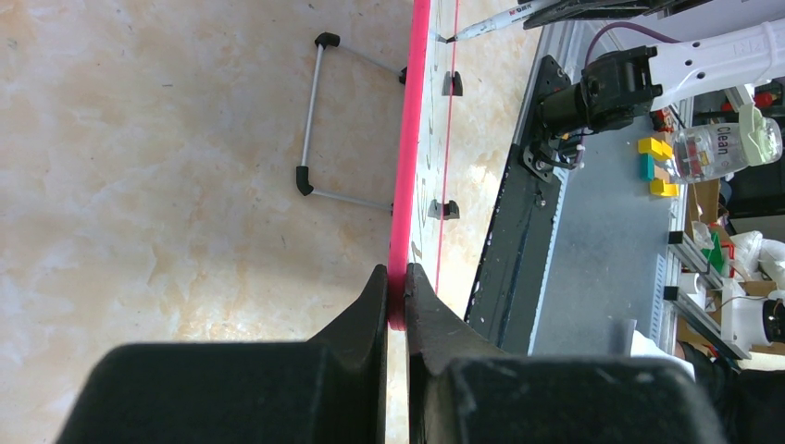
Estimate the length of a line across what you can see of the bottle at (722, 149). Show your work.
Real size: about 10.4 cm
Edge pixels: (715, 124), (730, 173)
Size in the image = sqrt((730 - 715)^2 + (173 - 124)^2) = 51 px
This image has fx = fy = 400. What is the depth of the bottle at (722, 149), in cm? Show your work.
Distance from the camera = focal length * real size / size in the image = 400 * 10.4 / 51 = 81.6 cm
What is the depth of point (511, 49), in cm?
56.9
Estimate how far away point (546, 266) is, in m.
0.56
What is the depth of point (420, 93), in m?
0.14
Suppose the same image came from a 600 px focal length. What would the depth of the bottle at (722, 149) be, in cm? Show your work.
Distance from the camera = focal length * real size / size in the image = 600 * 10.4 / 51 = 122.4 cm
